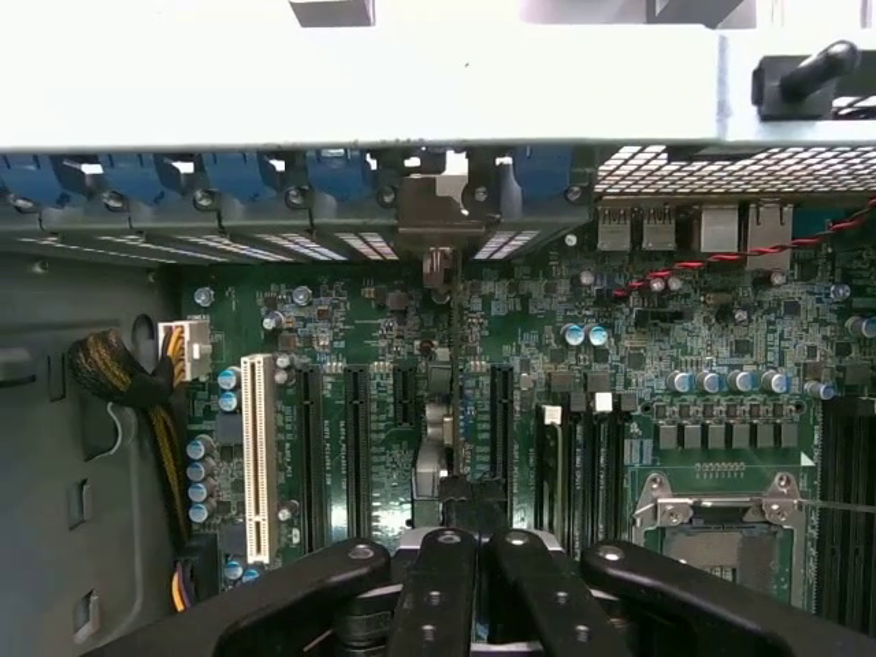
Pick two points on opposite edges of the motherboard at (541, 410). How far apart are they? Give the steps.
Physical span ~ 27.6 cm
Edge pixels: (190, 396), (824, 422)
Span in pixels = sqrt((824 - 190)**2 + (422 - 396)**2) = 635 px
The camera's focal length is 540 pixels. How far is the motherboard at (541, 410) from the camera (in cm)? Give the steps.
Distance from the camera = focal length * physical span / span in pixels = 540 * 27.6 / 635 = 23.5 cm
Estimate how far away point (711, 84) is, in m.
0.078
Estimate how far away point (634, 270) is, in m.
0.227
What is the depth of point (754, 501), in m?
0.230
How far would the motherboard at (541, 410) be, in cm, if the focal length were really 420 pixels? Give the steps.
Distance from the camera = focal length * physical span / span in pixels = 420 * 27.6 / 635 = 18.3 cm
